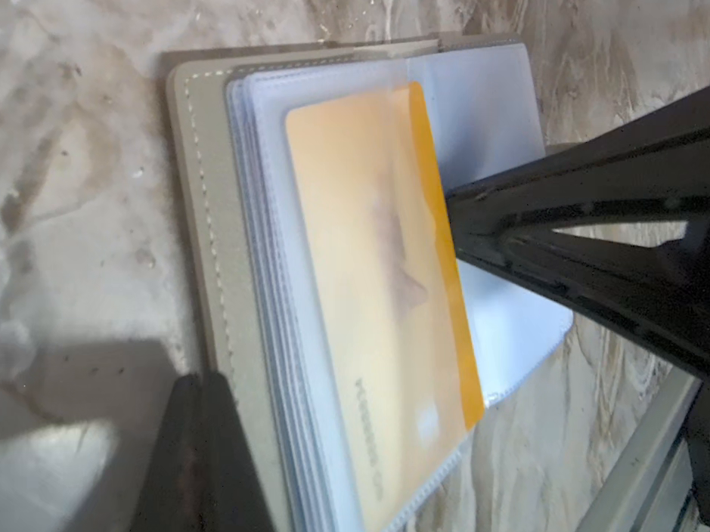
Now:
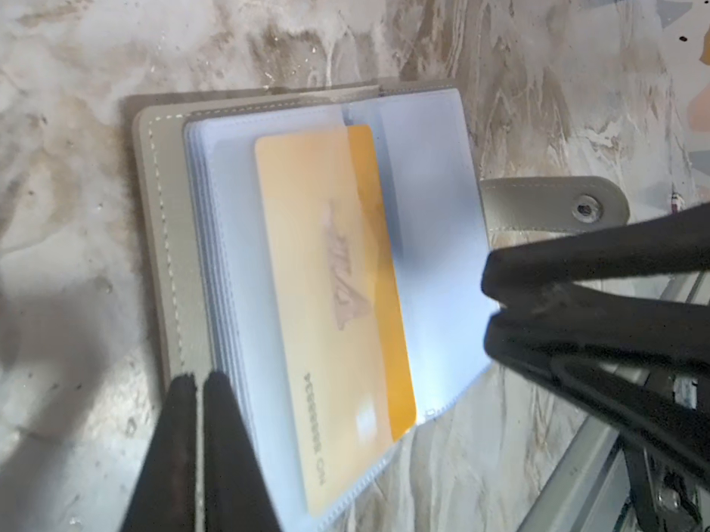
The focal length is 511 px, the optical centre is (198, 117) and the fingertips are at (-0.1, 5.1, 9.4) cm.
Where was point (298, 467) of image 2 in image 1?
[352, 481]
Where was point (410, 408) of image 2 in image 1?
[480, 397]
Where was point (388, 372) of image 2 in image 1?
[456, 358]
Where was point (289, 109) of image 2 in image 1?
[344, 64]
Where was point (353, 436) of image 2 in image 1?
[414, 441]
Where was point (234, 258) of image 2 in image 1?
[287, 234]
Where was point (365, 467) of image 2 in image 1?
[428, 473]
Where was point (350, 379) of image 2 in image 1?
[407, 379]
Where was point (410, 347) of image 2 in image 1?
[474, 334]
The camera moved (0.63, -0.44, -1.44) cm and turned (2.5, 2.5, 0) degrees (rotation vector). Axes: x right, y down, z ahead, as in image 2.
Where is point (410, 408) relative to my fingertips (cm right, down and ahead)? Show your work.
Match in image 1: (480, 397)
Lens distortion: small
With the camera's turn undone = (480, 397) rotated by (-2.5, -2.5, 0) degrees = (458, 420)
Shift in x = 458 - 410 = 48 px
Pixels from centre = 458 - 198 = 260 px
Depth = (focal length * move right - pixels from centre * move ahead) / shift = (511 * 0.63 - 260 * (-1.44)) / 48 = (321.93 - (-374.4)) / 48 = 696.33 / 48 = 14.5 cm
Right of the camera ~ 6.0 cm
Down from the camera ~ 7.7 cm
From the fingertips = (right, down, depth) - fingertips = (6.0, 7.7, 14.5) - (-0.1, 5.1, 9.4) = (6.1, 2.6, 5.1) cm
Between the fingers? no
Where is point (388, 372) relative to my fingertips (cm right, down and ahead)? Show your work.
Match in image 1: (456, 358)
Lens distortion: small
With the camera's turn undone = (456, 358) rotated by (-2.5, -2.5, 0) degrees = (434, 380)
Shift in x = 434 - 388 = 46 px
Pixels from centre = 434 - 198 = 236 px
Depth = (focal length * move right - pixels from centre * move ahead) / shift = (511 * 0.63 - 236 * (-1.44)) / 46 = (321.93 - (-339.84)) / 46 = 661.77 / 46 = 14.4 cm
Right of the camera ~ 5.4 cm
Down from the camera ~ 6.7 cm
From the fingertips = (right, down, depth) - fingertips = (5.4, 6.7, 14.4) - (-0.1, 5.1, 9.4) = (5.5, 1.6, 5.0) cm
Between the fingers? no
